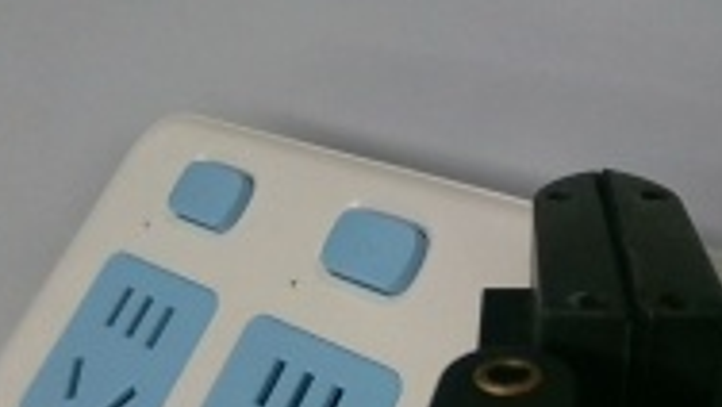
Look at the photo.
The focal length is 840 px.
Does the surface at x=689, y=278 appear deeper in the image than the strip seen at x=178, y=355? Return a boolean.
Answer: false
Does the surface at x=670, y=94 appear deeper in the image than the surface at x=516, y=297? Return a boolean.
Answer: true
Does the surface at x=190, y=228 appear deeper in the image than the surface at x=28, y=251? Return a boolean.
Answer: false
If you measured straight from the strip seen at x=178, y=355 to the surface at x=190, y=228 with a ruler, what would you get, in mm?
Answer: about 25 millimetres
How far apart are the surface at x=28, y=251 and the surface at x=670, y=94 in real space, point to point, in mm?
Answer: about 172 millimetres
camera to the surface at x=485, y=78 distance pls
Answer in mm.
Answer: about 178 millimetres
